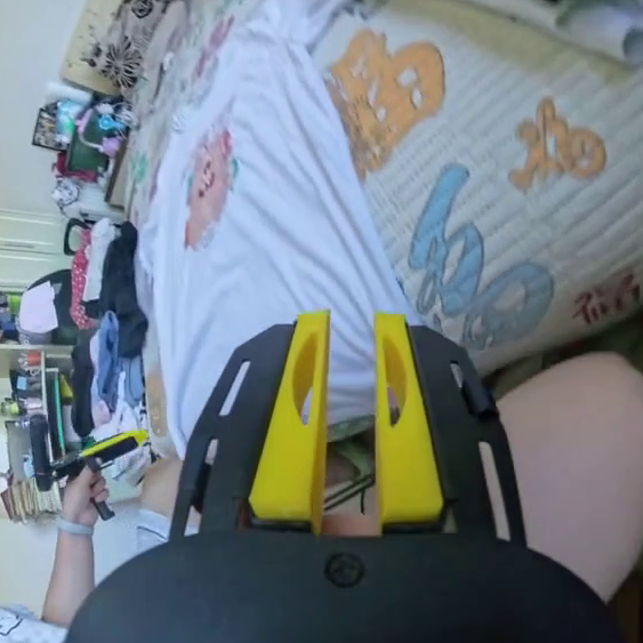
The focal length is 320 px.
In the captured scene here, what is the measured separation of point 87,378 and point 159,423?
1.007ft

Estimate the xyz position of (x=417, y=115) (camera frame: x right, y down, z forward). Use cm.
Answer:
(7.3, -16.3, 21.7)

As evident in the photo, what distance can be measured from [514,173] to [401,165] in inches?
3.47

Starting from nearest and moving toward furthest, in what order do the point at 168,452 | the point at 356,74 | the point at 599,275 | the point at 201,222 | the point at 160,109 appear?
the point at 599,275 → the point at 356,74 → the point at 201,222 → the point at 168,452 → the point at 160,109

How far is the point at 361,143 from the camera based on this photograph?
10.19 inches

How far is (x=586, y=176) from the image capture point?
0.140 meters

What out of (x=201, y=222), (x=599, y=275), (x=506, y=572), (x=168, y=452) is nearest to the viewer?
(x=506, y=572)

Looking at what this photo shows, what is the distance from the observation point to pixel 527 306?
199mm

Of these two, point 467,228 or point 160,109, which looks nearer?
point 467,228

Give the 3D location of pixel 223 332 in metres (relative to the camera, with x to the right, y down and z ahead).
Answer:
(-0.135, 0.016, 0.432)

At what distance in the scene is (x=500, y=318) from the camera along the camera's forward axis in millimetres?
211

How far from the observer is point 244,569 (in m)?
0.044

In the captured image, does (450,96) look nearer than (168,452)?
Yes

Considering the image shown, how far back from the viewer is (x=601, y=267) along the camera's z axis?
159 mm

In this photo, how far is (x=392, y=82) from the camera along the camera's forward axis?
23.4cm

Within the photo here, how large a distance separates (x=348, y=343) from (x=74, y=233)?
2381mm

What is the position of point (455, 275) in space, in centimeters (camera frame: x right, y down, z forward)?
(9.2, -3.2, 20.8)

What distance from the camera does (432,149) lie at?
0.681 feet

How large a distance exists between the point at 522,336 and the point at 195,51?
3.862ft

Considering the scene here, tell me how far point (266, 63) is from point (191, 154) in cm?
27.3

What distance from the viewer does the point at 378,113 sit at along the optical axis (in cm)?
24.5

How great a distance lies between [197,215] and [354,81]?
1.209ft

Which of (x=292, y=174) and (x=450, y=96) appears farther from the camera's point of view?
(x=292, y=174)
